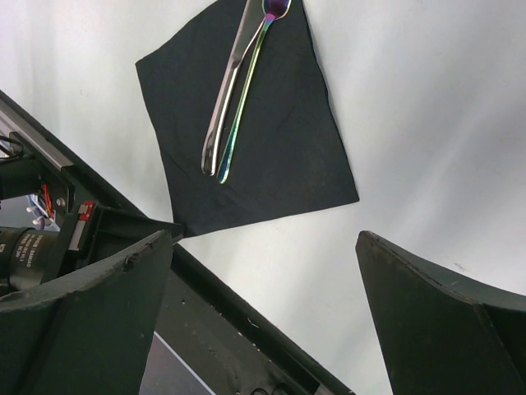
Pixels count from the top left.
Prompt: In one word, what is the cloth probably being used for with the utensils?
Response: wrapping

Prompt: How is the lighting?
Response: Soft, with faint shadows

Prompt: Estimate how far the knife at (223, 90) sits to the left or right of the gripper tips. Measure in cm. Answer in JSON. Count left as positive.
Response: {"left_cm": 3.8}

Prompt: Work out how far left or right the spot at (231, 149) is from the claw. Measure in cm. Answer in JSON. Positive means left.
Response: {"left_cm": 3.2}

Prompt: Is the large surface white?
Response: Yes, it's white.

